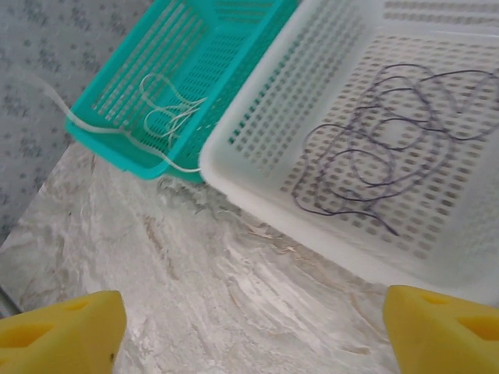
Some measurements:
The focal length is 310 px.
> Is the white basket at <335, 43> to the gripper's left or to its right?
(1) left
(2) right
2
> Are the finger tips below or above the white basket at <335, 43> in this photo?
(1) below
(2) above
1
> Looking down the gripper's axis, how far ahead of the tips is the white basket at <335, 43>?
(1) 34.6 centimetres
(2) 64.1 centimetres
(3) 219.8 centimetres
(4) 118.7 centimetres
1
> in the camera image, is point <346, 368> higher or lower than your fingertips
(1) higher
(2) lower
2
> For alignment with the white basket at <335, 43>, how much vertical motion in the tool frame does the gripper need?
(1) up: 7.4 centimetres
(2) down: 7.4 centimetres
1
